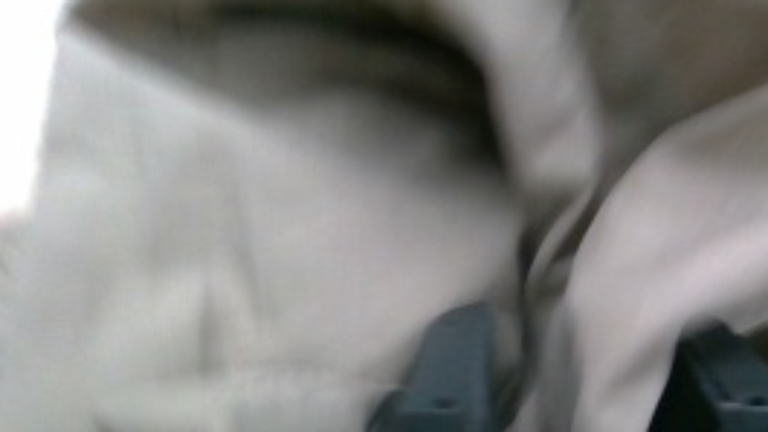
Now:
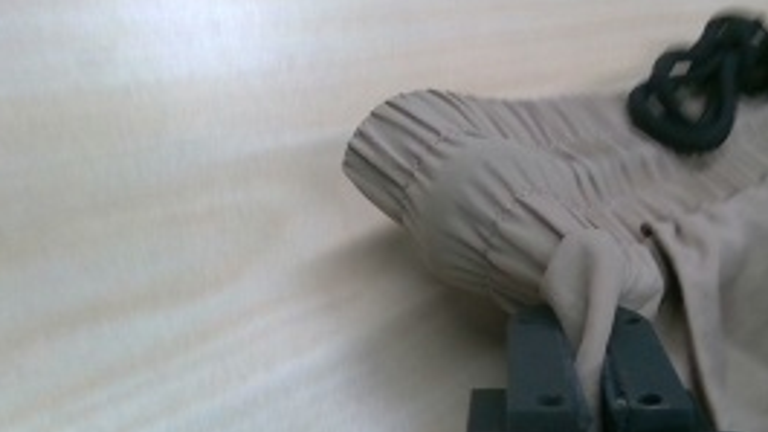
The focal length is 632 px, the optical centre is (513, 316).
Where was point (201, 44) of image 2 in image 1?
out of view
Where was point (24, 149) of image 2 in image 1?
out of view
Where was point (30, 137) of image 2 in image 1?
out of view
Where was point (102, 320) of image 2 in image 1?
out of view
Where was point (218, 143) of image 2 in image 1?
out of view
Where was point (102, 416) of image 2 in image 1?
out of view
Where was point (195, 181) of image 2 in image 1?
out of view
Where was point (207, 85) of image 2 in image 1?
out of view
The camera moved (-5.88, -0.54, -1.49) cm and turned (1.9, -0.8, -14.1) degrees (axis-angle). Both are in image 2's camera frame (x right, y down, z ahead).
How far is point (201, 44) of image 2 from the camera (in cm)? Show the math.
In image 1: out of view, so can't triangulate
Depth by eye ≈ 15.3 cm
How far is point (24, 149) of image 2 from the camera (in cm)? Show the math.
In image 1: out of view, so can't triangulate
Depth by eye ≈ 12.3 cm
